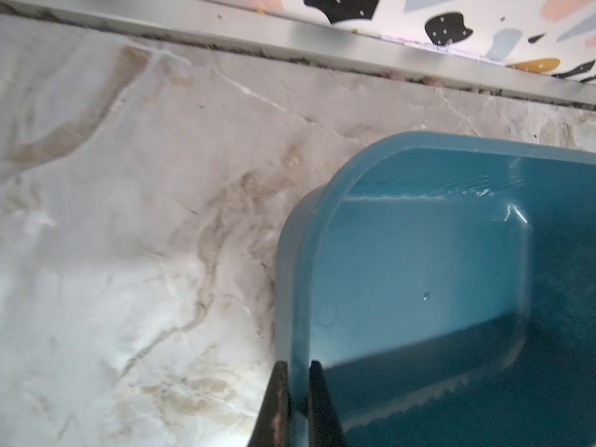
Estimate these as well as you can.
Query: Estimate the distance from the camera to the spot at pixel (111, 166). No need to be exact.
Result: About 5in
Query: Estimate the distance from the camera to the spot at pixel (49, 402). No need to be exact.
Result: About 5in
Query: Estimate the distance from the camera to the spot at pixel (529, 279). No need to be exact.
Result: About 8in
